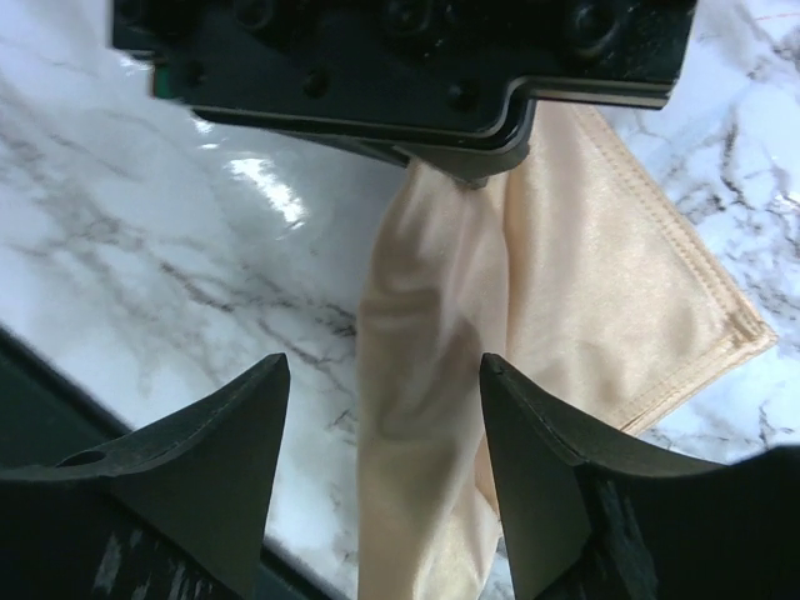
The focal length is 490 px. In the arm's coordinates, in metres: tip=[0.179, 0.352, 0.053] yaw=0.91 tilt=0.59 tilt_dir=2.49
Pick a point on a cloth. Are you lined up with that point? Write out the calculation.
Cloth: pixel (565, 269)
Spot straight below the gripper: (383, 362)
Offset right in the picture ≈ 0.065 m
Offset up in the picture ≈ 0.022 m
Picture right, in the arm's axes = (cos(yaw), sin(yaw)) = (cos(0.91), sin(0.91)) = (0.614, 0.790)
Picture up, in the arm's axes = (-sin(yaw), cos(yaw)) = (-0.790, 0.614)
Move = offset right × picture right + offset up × picture up = 0.065 × (0.614, 0.790) + 0.022 × (-0.790, 0.614) = (0.023, 0.065) m
Goal = tip + move = (0.179, 0.352) + (0.023, 0.065) = (0.202, 0.417) m
Length of the move = √(0.023² + 0.065²) = 0.069 m
Lined up (within 0.02 m)? 0.069 ≥ 0.02, so no
